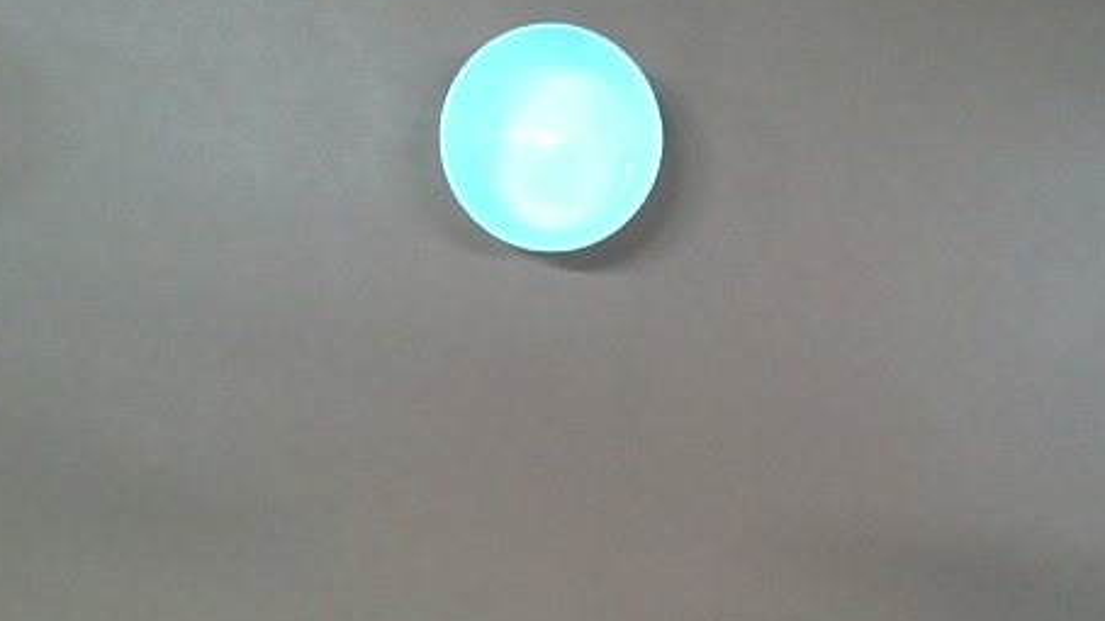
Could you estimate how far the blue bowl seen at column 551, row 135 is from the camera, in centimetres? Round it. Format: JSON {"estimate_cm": 53}
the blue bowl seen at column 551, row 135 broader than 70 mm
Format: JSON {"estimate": true}
